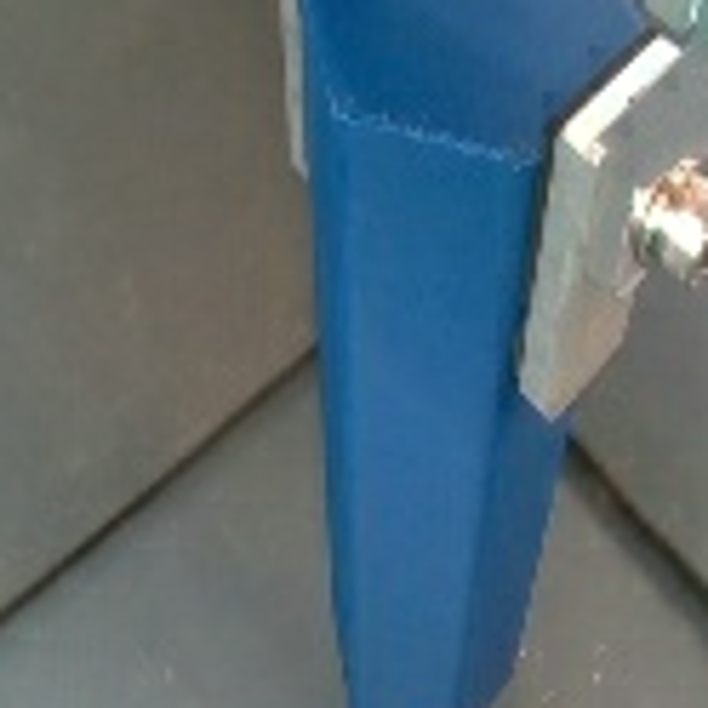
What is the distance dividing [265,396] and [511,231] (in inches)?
8.24

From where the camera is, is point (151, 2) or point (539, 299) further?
point (151, 2)

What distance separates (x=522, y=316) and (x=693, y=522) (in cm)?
17.7

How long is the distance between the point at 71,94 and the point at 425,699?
174mm

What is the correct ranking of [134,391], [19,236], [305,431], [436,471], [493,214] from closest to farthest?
1. [493,214]
2. [436,471]
3. [19,236]
4. [134,391]
5. [305,431]

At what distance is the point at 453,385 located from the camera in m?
0.148

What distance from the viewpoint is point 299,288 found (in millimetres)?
325

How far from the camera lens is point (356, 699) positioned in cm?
22.1

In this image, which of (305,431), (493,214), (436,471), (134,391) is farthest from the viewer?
(305,431)

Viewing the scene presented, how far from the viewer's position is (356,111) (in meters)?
0.125

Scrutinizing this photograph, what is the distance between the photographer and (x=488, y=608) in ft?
0.619

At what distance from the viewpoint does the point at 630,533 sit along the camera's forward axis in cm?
30.5

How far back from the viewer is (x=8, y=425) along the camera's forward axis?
27.7 cm

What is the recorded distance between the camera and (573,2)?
141mm

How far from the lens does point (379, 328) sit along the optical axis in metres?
0.147

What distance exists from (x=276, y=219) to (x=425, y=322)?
0.596 feet

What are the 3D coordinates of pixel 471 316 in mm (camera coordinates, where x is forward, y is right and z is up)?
(138, 18, 4)

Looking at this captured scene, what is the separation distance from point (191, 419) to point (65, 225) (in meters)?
0.063

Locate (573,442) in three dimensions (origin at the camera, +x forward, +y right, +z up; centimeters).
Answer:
(32.2, 8.0, -2.4)

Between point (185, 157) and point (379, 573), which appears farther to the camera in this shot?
point (185, 157)

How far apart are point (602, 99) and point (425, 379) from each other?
4.9 centimetres

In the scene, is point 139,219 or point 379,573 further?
point 139,219

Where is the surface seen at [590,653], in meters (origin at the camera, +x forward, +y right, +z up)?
(0.284, 0.077, -0.073)
